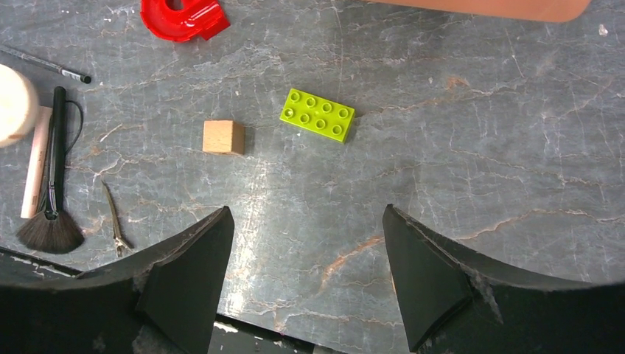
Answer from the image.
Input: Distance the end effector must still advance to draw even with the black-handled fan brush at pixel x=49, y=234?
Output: I'd say 9.4 centimeters.
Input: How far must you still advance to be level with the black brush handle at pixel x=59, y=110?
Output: Close to 20.3 centimeters.
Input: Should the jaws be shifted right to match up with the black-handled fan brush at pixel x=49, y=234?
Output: nope
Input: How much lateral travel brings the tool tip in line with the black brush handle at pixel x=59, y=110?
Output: Looks like 28.3 centimeters left.
